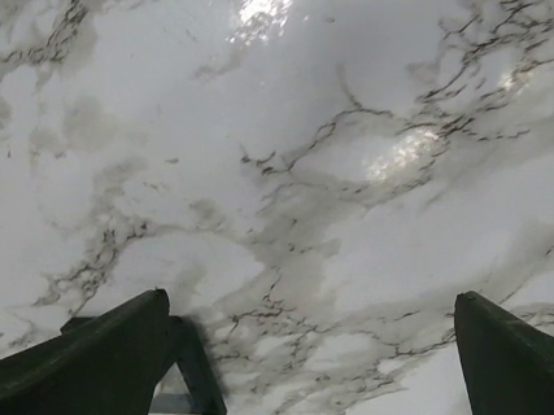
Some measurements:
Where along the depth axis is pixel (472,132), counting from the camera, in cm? Somewhere near 18.7 centimeters.
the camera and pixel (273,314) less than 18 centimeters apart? No.
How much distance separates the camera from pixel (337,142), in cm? Depth: 20.3 centimeters.
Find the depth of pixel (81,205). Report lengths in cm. 25.3 centimeters or so.
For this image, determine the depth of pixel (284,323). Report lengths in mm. Estimated at 260 millimeters.
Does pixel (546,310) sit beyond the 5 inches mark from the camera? Yes.
